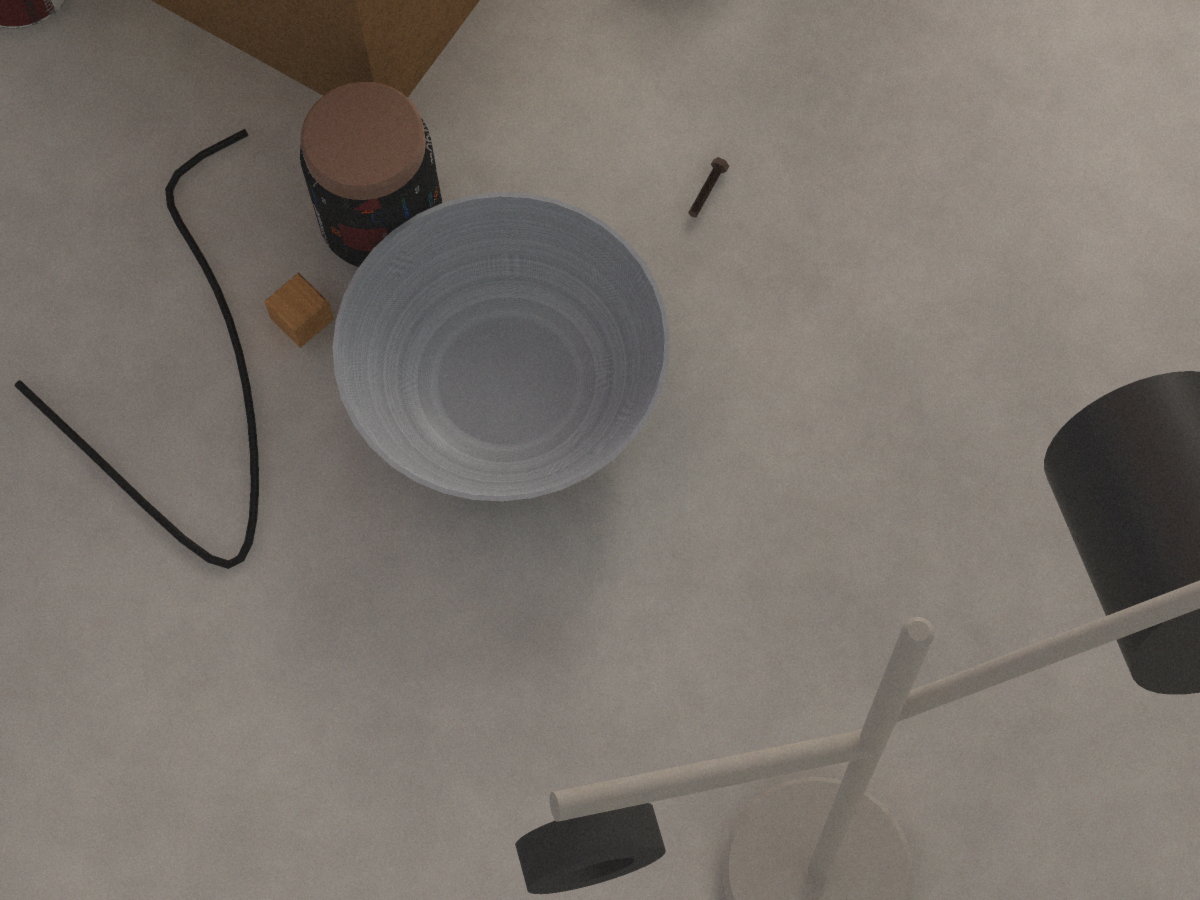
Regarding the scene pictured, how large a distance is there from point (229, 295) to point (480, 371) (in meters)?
0.159

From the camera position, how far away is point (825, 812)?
1.176 m

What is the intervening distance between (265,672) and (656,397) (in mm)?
266

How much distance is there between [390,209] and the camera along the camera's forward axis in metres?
1.238

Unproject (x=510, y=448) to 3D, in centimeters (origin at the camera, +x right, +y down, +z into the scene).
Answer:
(-5.1, -0.1, 126.4)

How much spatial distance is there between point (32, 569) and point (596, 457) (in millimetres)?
327

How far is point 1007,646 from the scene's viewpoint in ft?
4.009

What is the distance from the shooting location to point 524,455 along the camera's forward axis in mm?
1261

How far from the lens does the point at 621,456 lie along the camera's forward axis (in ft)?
4.154

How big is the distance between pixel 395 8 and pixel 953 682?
23.72 inches

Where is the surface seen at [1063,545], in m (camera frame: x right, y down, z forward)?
(0.262, 0.054, 1.242)

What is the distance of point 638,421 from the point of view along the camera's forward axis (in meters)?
1.215

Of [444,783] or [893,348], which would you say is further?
[893,348]

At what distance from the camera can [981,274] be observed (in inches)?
51.32

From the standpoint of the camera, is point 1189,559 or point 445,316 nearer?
point 1189,559

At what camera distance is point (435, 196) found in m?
1.279

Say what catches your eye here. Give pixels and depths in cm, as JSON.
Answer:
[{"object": "block", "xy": [299, 310], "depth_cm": 127.3}]
